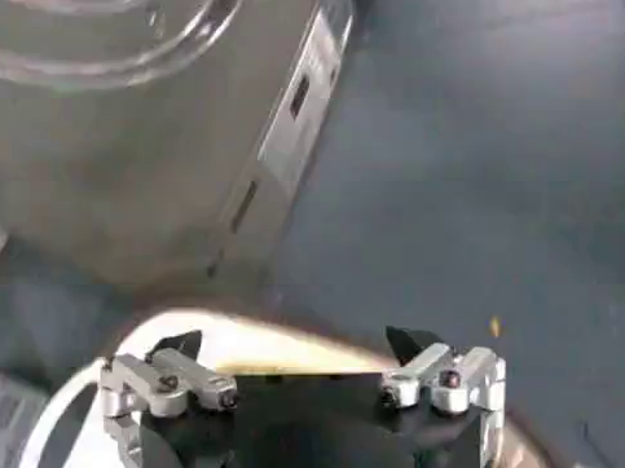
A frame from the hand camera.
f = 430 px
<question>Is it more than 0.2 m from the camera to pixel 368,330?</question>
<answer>yes</answer>
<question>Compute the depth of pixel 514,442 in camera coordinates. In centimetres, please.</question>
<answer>23.7</answer>
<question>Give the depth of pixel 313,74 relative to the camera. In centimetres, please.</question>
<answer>59.5</answer>
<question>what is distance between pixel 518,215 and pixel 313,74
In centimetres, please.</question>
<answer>31.9</answer>
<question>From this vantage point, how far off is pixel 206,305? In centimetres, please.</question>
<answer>35.9</answer>
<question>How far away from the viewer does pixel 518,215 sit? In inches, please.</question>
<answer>19.6</answer>
